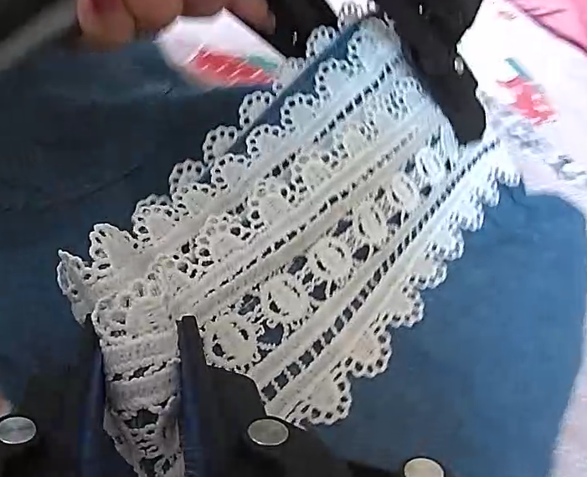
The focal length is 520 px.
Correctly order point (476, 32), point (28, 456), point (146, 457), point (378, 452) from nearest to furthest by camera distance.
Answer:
point (28, 456), point (146, 457), point (378, 452), point (476, 32)

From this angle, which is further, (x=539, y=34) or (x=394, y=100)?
(x=539, y=34)

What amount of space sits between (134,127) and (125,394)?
120 millimetres

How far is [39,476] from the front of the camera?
63mm

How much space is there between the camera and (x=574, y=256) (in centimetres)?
21.9

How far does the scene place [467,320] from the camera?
0.584 ft

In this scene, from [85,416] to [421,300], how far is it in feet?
0.411

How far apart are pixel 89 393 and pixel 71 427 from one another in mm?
11

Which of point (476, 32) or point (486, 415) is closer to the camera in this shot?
point (486, 415)

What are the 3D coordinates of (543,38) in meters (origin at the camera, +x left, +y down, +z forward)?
(-0.342, -0.241, 0.576)

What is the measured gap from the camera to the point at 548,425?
15.9 cm

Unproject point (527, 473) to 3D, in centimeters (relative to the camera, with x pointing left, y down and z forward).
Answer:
(-8.3, 7.6, 14.6)

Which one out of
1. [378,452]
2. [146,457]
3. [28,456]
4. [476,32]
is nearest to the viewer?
[28,456]

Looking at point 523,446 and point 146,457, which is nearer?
point 146,457

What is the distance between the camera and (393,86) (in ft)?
0.611

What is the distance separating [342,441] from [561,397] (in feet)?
0.305

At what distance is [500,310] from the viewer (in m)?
0.186

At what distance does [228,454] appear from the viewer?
0.078 meters

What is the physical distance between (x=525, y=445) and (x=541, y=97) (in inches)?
14.68

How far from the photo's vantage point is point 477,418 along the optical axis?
154mm

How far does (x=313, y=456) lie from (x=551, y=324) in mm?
156

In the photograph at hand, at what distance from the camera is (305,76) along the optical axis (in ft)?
0.579

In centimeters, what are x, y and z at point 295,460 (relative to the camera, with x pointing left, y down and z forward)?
(-0.2, 3.3, 7.3)
